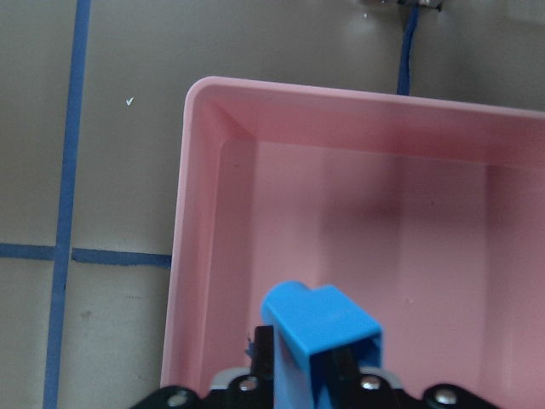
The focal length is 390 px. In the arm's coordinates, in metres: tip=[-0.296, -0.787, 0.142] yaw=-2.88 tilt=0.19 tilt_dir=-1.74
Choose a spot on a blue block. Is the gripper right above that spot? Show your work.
Blue block: at (317, 321)
Where the gripper would land: (305, 347)
Gap right in the picture ≈ 0.006 m
Gap up in the picture ≈ 0.009 m
Picture right, in the arm's axes = (cos(yaw), sin(yaw)) = (cos(-2.88), sin(-2.88)) = (-0.966, -0.259)
Picture up, in the arm's axes = (-sin(yaw), cos(yaw)) = (0.259, -0.966)
Move = gap right * picture right + gap up * picture up = 0.006 * (-0.966, -0.259) + 0.009 * (0.259, -0.966) = (-0.003, -0.010) m
Target = tip + move = (-0.296, -0.787) + (-0.003, -0.010) = (-0.299, -0.797) m
Length of the move = sqrt((-0.003)^2 + (-0.010)^2) = 0.010 m
Lined up (within 0.02 m)? 0.010 < 0.02, so yes
